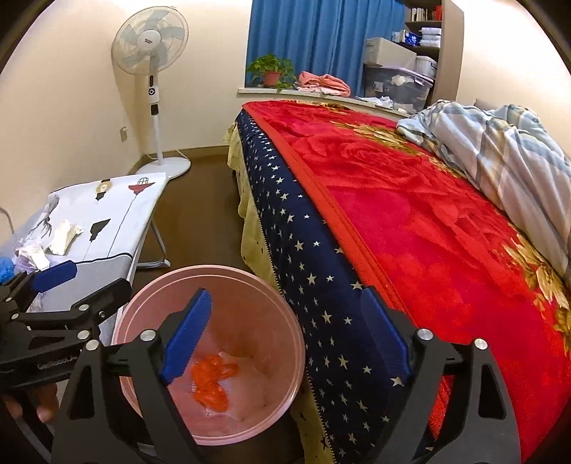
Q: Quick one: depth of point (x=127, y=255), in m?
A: 0.291 meters
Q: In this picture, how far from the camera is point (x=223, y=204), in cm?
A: 107.9 centimeters
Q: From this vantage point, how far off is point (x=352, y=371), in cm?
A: 13.1 centimeters
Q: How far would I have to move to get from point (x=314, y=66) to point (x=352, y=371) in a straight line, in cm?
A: 237.3 centimeters
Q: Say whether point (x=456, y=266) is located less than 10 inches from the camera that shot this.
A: yes
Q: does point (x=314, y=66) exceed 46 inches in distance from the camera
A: yes
